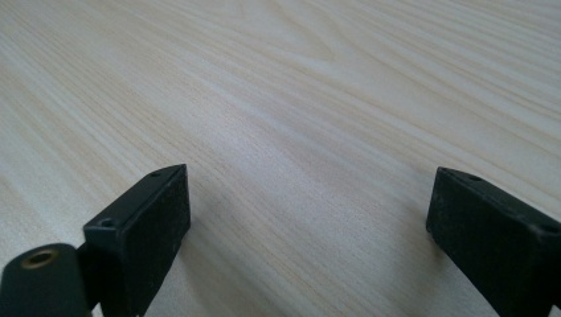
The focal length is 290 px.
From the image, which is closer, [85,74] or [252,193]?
[252,193]

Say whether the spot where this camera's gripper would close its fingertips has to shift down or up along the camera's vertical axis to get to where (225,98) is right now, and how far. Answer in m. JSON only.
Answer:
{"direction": "up", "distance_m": 0.033}

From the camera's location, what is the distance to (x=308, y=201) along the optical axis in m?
0.106

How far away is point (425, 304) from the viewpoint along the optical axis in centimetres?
9.0

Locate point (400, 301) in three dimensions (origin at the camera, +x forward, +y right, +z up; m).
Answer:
(0.090, 0.038, -0.045)

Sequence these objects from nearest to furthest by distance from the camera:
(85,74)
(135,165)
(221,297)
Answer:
(221,297)
(135,165)
(85,74)

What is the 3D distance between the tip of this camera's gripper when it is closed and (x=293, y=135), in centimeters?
1.8

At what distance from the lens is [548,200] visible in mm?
106

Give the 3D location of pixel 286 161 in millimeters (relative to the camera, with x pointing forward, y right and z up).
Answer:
(113, 3, -1)

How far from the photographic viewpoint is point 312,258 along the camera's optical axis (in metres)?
0.096

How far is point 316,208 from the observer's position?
0.342 feet

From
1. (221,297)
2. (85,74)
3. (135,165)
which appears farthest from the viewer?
(85,74)

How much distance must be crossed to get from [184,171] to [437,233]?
0.261 feet

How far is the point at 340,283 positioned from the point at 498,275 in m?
0.044

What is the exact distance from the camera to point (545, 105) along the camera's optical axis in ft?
0.416

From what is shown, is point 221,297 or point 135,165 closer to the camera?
point 221,297

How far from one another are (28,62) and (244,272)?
0.146 meters

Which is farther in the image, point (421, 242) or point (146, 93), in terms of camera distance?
point (146, 93)

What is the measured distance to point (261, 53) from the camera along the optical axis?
14.2 cm

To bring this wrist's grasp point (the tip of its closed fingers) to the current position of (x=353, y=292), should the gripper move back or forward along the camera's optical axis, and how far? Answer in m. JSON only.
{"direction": "back", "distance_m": 0.021}

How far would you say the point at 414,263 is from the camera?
95 millimetres

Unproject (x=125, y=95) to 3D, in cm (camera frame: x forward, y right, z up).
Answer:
(12.9, -7.0, 2.8)

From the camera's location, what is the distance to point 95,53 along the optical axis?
0.142m

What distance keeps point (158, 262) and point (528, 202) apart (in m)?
0.127

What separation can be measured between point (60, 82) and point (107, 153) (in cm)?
5.1

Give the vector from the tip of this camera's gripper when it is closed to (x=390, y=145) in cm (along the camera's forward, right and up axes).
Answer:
(0.5, 3.6, 1.2)

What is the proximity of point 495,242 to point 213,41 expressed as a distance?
0.140m
